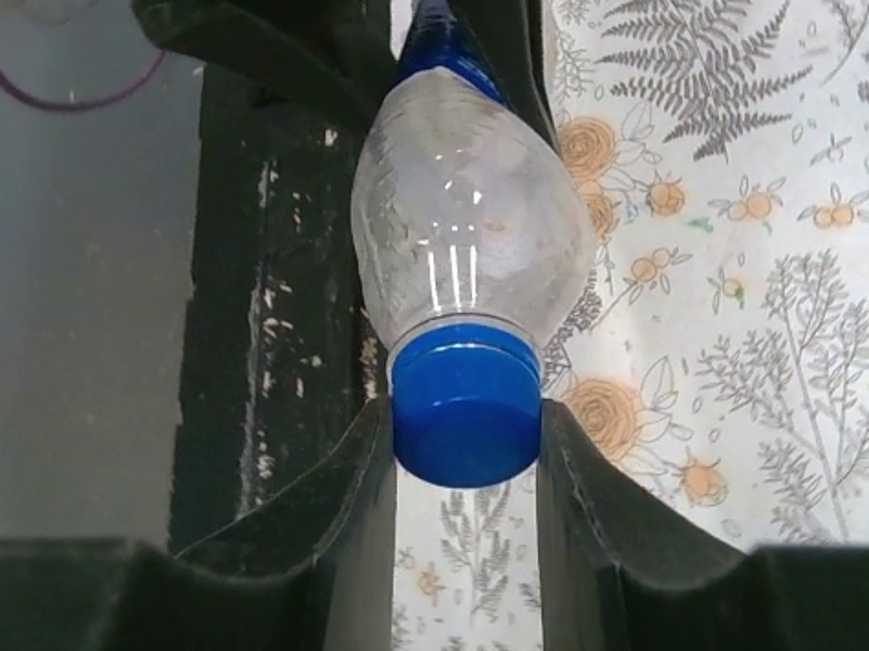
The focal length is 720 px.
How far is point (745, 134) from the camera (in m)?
0.354
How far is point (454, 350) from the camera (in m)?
0.135
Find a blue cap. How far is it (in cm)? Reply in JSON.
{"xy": [465, 381], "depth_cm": 13.1}
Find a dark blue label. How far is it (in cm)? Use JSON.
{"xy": [439, 42], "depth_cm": 20.1}
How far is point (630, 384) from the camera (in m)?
0.336
